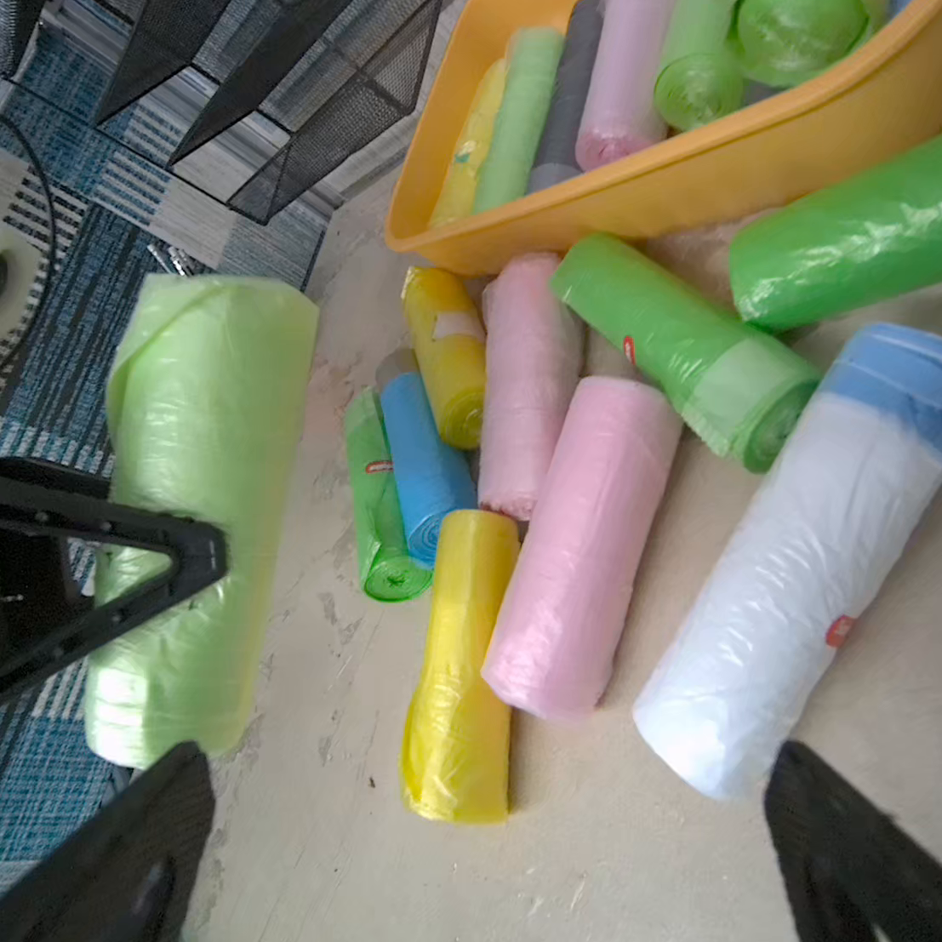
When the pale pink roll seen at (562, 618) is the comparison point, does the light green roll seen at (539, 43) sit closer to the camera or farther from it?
farther
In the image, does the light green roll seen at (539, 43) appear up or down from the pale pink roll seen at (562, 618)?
up
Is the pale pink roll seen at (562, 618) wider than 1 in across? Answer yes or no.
yes
